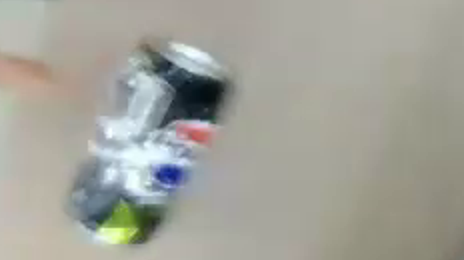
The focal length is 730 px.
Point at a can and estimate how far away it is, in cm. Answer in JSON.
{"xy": [147, 145], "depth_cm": 37.5}
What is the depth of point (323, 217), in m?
0.400
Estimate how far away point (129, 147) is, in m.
0.372
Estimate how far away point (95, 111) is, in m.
0.417
